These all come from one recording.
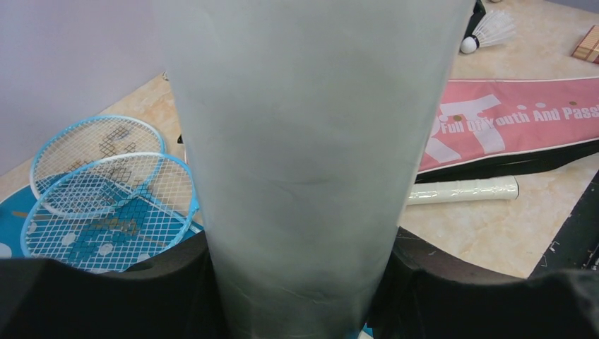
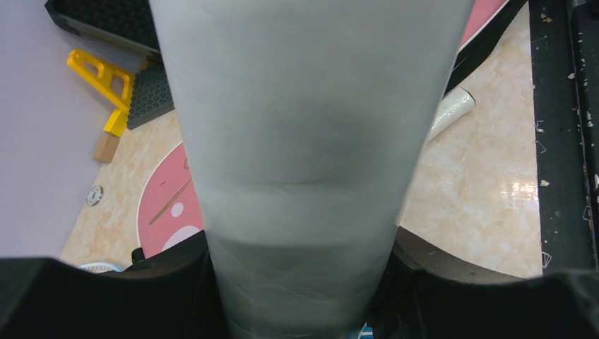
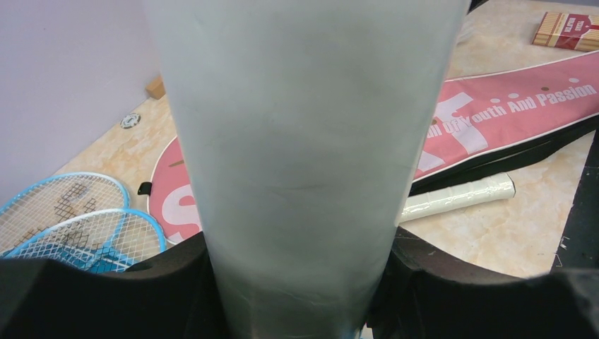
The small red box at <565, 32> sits 47.4 cm from the camera.
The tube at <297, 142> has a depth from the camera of 5.8 cm.
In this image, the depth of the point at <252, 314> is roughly 9.3 cm.
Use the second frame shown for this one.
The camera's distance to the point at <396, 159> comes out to 6.2 cm.
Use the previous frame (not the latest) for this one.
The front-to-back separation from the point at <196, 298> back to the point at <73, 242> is 46.1 cm.
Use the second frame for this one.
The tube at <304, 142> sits 5.5 cm from the camera.
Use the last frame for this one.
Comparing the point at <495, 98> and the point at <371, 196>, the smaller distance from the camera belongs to the point at <371, 196>.
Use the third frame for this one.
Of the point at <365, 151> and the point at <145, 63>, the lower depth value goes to the point at <365, 151>.
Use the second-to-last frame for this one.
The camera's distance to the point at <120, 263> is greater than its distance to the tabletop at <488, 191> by 17.0 cm.
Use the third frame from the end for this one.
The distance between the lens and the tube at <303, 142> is 5.4 cm.
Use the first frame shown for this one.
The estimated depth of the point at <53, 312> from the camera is 3.8 cm.
